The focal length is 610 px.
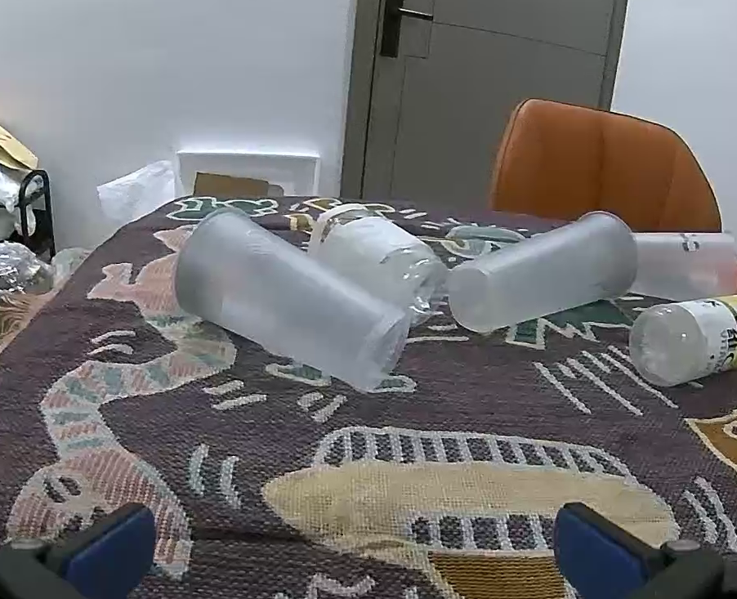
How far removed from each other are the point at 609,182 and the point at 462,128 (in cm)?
94.5

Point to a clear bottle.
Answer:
(378, 254)

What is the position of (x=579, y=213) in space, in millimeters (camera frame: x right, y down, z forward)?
(377, -159, 1040)

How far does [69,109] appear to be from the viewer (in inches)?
69.44

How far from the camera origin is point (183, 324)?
0.43m

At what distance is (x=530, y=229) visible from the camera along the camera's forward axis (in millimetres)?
735

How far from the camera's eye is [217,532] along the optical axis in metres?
0.26

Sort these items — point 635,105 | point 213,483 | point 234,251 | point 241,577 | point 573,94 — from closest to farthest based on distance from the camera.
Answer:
point 241,577
point 213,483
point 234,251
point 635,105
point 573,94

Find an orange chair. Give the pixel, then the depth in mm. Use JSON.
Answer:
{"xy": [603, 169], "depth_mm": 1049}

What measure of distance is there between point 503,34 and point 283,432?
180.4 cm

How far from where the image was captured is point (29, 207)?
172.7 cm

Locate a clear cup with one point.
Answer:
(685, 261)

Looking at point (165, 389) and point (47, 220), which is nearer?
point (165, 389)

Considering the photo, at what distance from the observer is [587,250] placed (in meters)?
0.50

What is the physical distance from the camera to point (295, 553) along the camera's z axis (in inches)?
9.97

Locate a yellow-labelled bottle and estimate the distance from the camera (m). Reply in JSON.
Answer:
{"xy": [703, 336], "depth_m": 0.400}

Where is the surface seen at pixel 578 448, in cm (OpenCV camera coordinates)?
(12.9, 8.9, 34.8)

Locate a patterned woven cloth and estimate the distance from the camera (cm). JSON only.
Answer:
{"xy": [233, 471], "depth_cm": 29.9}

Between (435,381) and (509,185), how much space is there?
0.63 meters

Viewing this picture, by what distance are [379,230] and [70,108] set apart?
1.73 metres

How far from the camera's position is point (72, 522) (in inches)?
9.70

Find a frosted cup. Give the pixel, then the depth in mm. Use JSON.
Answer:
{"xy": [280, 299], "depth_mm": 387}

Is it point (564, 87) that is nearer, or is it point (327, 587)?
point (327, 587)
